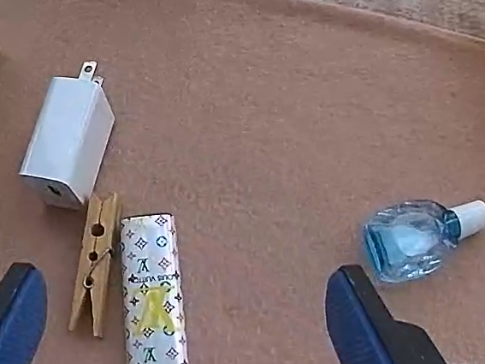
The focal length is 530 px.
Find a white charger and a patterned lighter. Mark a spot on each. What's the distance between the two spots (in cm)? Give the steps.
White charger: at (67, 141), depth ≈ 20.7 cm
Patterned lighter: at (154, 313), depth ≈ 19.3 cm
Gap across the image ≈ 7.4 cm
Depth gap = 20.7 − 19.3 = 1.4 cm
Total distance = √(gap across the image² + depth gap²) = √(7.4² + 1.4²) = 7.5 cm
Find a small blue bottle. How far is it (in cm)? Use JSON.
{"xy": [417, 240], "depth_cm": 18.8}
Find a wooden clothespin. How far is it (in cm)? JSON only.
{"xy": [94, 265], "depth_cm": 20.3}
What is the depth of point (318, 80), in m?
0.246
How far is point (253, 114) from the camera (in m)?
0.242
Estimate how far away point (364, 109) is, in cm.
23.7
